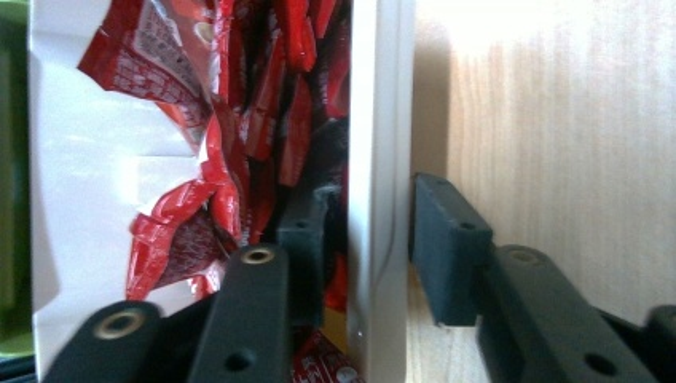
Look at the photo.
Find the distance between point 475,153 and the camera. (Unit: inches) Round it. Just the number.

5

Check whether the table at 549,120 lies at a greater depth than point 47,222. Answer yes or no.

No.

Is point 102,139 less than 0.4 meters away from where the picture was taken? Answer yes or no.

Yes.

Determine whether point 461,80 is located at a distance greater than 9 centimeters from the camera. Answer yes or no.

Yes.

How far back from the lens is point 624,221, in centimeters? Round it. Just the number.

9

